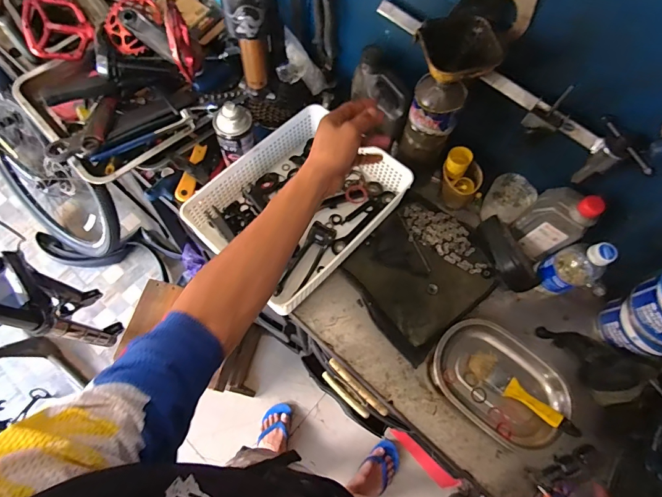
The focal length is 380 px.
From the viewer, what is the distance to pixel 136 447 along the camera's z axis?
25.7 centimetres

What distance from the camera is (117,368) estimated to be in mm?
308

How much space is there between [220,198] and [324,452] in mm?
1043

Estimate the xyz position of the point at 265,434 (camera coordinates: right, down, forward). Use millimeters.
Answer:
(-225, 635, 1302)

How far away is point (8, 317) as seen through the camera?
69.3 centimetres

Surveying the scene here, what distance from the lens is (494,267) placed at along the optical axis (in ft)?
2.27

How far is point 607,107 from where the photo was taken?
0.49 m

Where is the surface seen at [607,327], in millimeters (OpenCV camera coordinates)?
(457, 130, 645)

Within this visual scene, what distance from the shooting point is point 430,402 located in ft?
2.02

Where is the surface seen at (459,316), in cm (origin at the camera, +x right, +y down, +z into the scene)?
(22.1, 11.6, 66.5)

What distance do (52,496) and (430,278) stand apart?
59.2 centimetres

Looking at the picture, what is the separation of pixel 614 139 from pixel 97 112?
0.79 meters

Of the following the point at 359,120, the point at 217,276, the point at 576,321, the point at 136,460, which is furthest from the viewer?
the point at 576,321

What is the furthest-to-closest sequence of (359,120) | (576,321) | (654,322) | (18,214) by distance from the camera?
(18,214) > (576,321) > (654,322) > (359,120)

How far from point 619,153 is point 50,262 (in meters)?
1.83

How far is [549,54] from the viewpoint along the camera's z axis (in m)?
0.49

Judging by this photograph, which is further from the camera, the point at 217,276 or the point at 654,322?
the point at 654,322

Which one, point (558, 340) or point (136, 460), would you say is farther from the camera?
point (558, 340)

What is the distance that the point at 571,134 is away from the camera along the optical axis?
0.52 m

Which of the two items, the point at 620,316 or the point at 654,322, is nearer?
the point at 654,322

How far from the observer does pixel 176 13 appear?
0.61m

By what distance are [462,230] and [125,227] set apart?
4.650 feet

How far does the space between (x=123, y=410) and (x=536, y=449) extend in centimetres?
59.1
